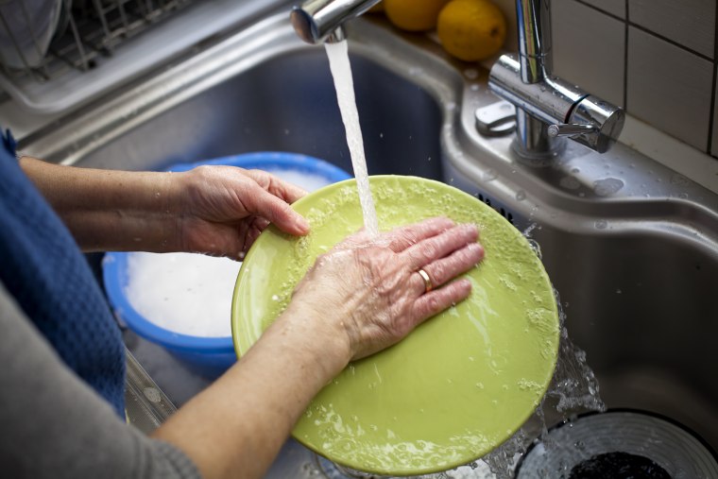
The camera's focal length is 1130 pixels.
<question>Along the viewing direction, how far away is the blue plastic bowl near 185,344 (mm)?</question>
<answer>around 1024mm</answer>
